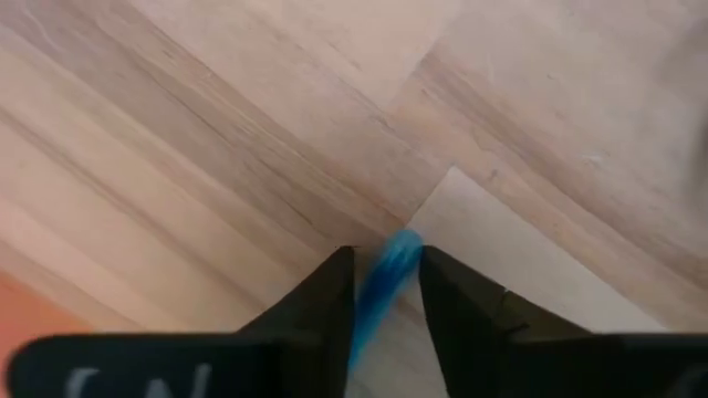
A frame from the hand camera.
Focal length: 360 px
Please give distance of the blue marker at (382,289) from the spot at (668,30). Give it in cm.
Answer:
Roughly 10.9 cm.
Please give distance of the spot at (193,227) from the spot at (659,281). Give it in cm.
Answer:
Roughly 14.5 cm.
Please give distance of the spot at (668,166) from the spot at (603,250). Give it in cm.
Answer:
Roughly 3.0 cm.
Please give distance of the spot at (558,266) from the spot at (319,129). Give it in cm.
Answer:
Roughly 8.4 cm.
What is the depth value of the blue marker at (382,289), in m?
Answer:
Roughly 0.110 m from the viewpoint.
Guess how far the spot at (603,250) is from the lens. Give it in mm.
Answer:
That's 107 mm.
